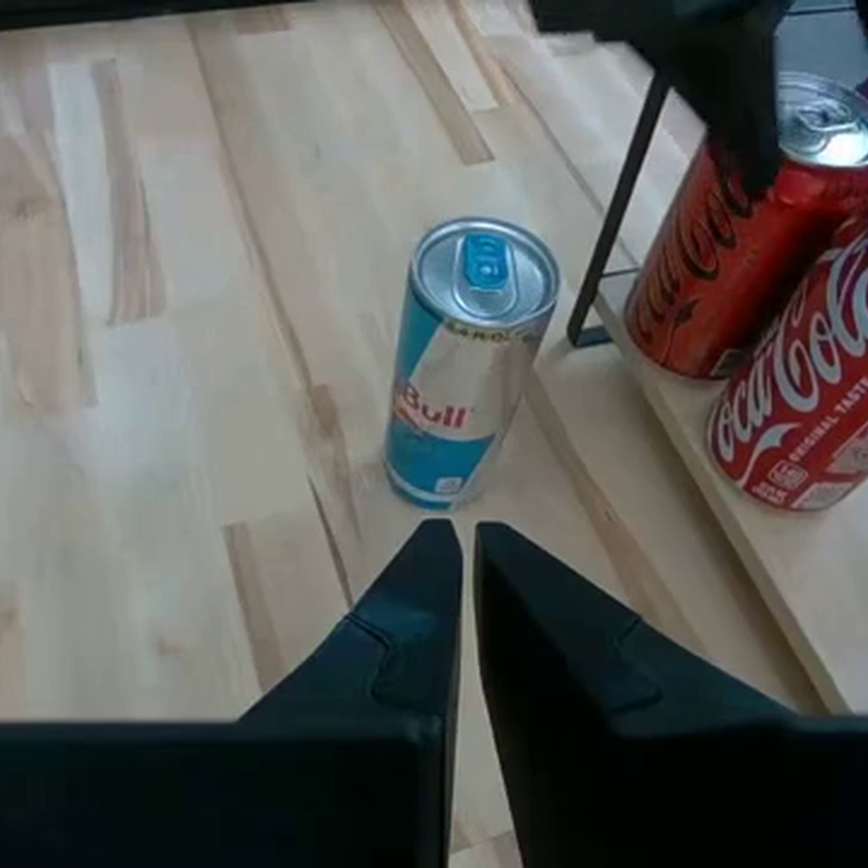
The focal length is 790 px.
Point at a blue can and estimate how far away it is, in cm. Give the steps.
Position in the image: (468, 362)
Endpoints: (396, 352), (527, 376)
Size in the image = √((527 − 396)² + (376 − 352)²) = 133 px
Actual size ≈ 4.9 cm
Distance = focal length × actual size / size in the image = 790 × 4.9 / 133 = 29.1 cm
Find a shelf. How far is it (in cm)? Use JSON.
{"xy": [847, 591], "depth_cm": 31.3}
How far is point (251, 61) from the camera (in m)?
0.544
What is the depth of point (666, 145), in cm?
53.6
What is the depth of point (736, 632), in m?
0.346
